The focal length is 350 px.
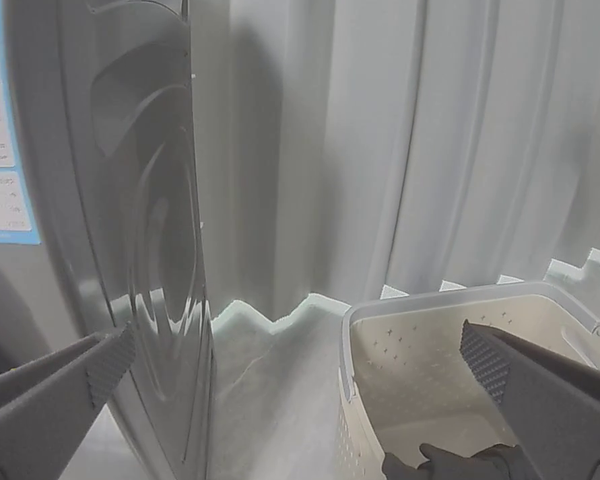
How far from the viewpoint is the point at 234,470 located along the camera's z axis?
1.965 feet

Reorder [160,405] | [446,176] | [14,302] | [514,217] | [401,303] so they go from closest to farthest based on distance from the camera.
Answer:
[14,302] → [160,405] → [401,303] → [446,176] → [514,217]

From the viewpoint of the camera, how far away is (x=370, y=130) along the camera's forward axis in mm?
702

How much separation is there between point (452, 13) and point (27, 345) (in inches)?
32.72

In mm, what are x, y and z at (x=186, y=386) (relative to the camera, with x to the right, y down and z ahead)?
(-137, 186, 422)

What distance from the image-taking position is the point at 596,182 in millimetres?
909

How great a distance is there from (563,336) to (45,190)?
667 mm

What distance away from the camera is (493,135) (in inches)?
30.65

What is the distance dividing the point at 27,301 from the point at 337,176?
0.695 metres

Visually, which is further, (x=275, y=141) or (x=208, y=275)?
(x=208, y=275)

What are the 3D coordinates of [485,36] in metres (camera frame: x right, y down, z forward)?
(0.390, -0.396, 0.583)

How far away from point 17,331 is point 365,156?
68.5 centimetres

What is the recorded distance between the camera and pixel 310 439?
66.3 centimetres

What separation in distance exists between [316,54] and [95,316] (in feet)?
1.982

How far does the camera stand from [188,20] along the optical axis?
38.9cm

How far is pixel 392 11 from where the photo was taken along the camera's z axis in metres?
0.560

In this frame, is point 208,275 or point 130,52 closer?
point 130,52

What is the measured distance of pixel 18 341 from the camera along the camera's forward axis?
0.555ft

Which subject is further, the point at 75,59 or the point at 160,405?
the point at 160,405

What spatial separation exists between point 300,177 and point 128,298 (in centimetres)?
52.9

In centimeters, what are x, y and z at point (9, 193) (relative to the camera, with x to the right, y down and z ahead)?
(-12.4, -1.3, 12.2)

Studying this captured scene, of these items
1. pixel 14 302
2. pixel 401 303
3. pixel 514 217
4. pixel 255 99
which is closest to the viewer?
pixel 14 302

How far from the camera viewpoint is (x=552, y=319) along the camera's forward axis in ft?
1.675
